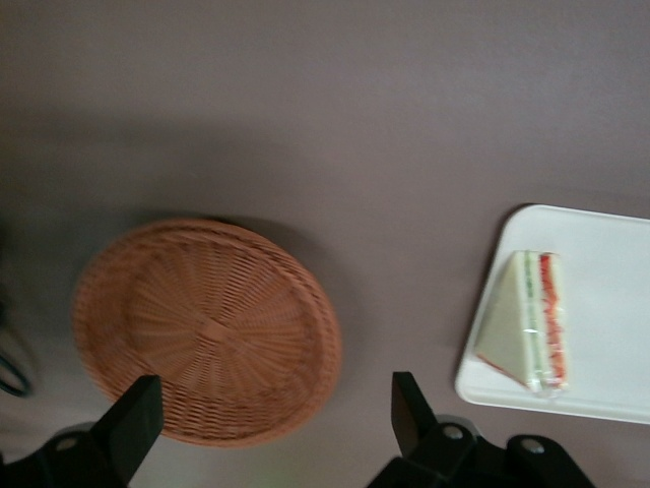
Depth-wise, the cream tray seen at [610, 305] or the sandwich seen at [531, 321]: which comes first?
the sandwich

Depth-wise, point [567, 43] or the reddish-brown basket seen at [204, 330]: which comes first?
point [567, 43]

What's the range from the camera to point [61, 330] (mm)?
490 mm

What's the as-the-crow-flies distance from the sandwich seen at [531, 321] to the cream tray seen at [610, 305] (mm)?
142 mm

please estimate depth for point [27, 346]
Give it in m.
0.499 m

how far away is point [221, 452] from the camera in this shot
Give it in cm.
56.1 cm

